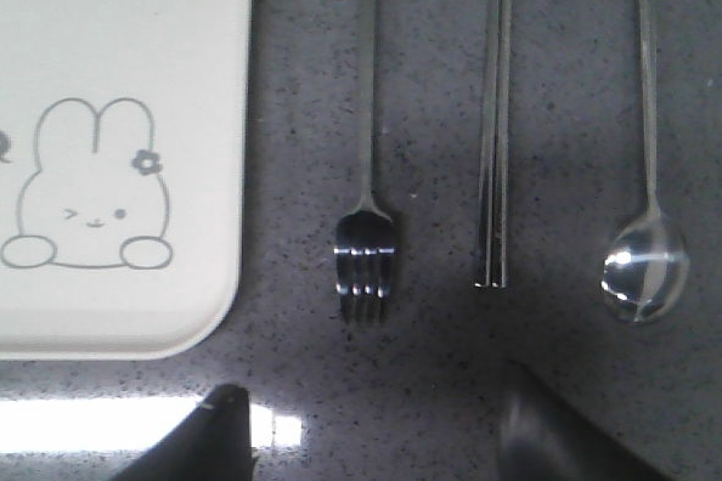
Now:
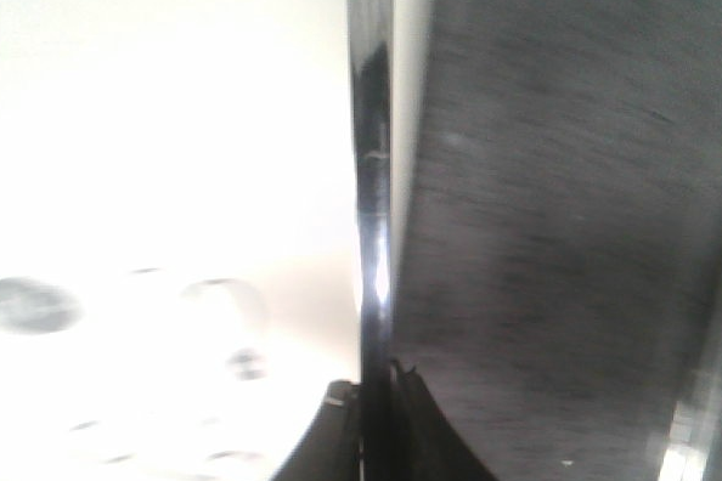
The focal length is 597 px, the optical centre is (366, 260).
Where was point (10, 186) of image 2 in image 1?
out of view
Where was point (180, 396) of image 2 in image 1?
[85, 199]
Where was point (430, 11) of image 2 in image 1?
out of view
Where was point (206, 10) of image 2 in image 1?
out of view
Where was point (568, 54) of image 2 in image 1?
out of view
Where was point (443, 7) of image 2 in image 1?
out of view
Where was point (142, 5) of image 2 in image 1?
out of view
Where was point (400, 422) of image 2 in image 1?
on the gripper
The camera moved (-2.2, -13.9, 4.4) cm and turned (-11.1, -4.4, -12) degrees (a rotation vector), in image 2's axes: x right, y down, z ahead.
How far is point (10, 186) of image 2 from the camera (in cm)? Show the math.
Match in image 1: out of view, so can't triangulate
Estimated depth ≈ 19.3 cm
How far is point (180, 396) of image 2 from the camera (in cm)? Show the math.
Match in image 1: (85, 199)
Lens distortion: small
With the camera's turn undone = (85, 199) rotated by (11.1, 4.4, 12) degrees = (158, 29)
Shift in y = 29 − 396 = -367 px
Pixels from centre = 29 − 260 = -231 px
Depth = (focal length × move down − pixels from centre × move ahead) / shift = (597 × (-13.9) − (-231) × 4.4) / (-367) = (-8298.3 − (-1016.4)) / (-367) = -7281.9 / (-367) = 19.8 cm
